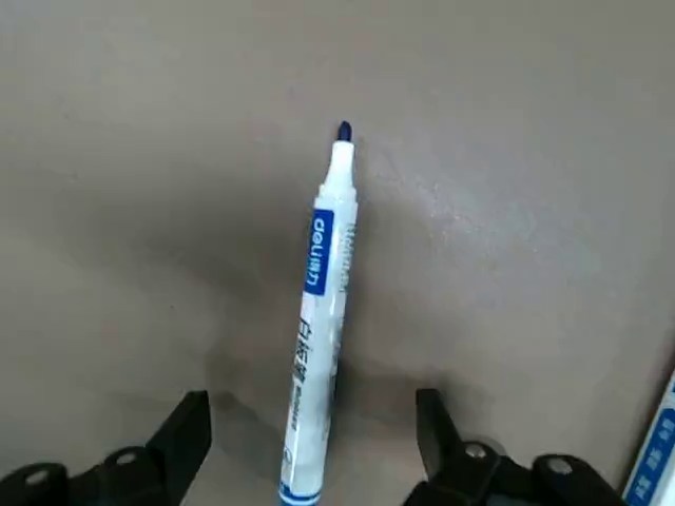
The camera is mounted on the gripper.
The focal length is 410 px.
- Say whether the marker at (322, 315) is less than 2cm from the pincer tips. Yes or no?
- no
